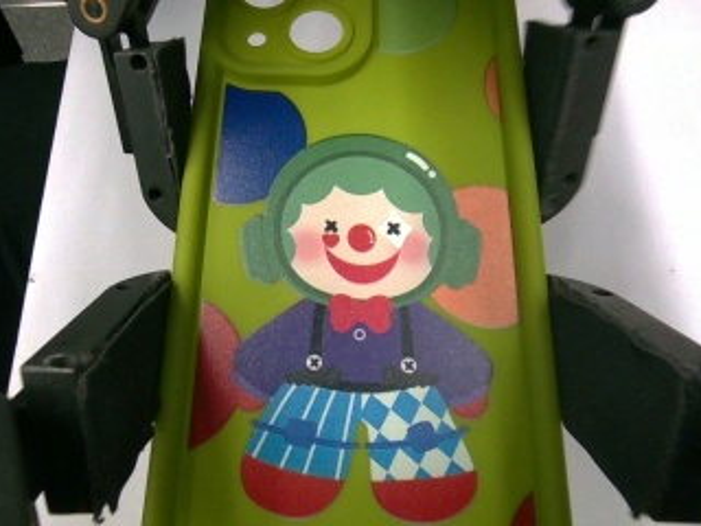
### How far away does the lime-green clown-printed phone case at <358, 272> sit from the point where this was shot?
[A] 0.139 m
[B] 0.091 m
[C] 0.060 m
B

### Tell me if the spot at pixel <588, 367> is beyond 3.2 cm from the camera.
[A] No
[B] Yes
B

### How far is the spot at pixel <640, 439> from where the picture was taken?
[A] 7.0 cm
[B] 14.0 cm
A

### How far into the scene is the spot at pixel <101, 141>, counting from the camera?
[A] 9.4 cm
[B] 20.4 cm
B

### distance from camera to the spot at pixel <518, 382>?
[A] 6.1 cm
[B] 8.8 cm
B

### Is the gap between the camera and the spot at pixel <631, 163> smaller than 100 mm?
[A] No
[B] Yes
A

